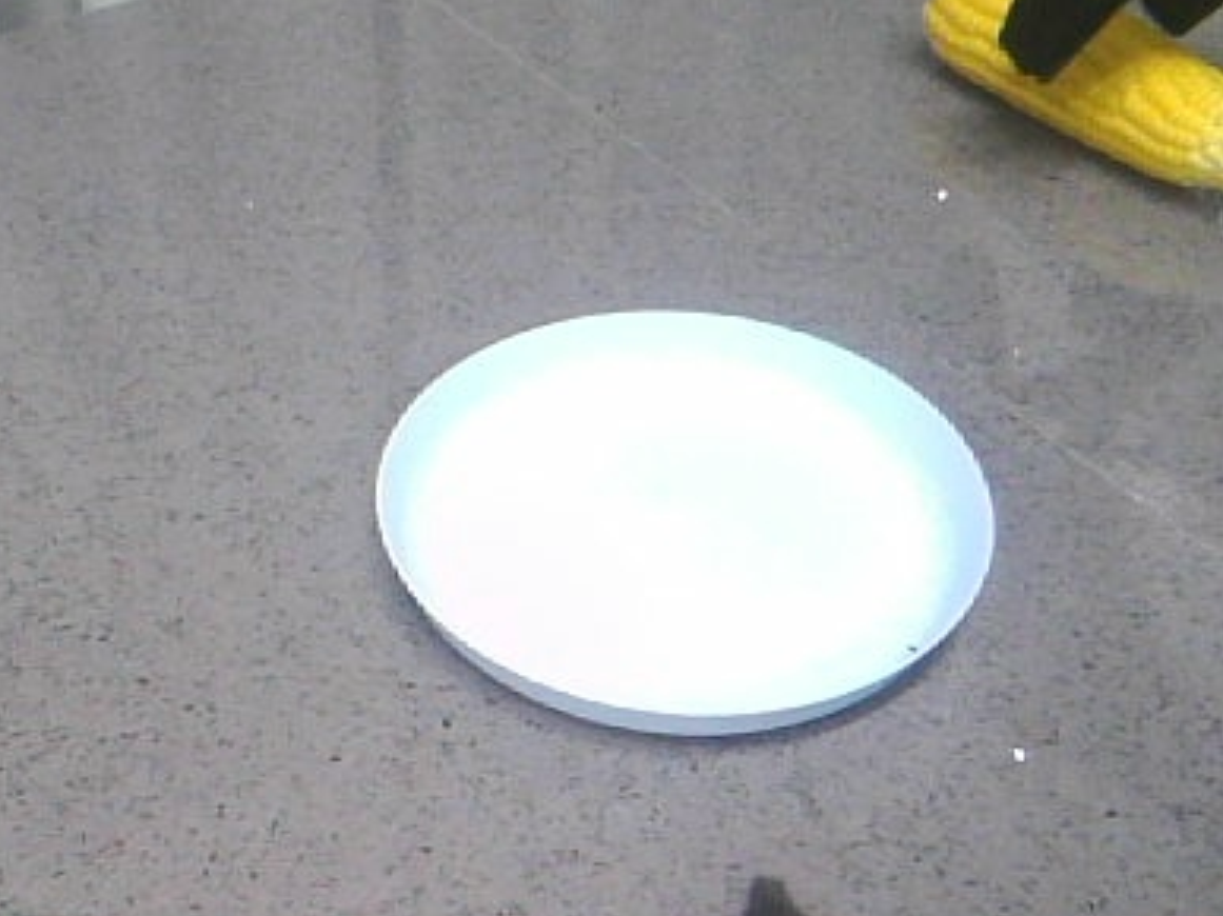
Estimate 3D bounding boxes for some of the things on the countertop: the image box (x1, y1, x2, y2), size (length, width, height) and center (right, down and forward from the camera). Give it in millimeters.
1. white plate: [376, 313, 992, 736]; [174, 172, 17]; [19, 17, 483] mm

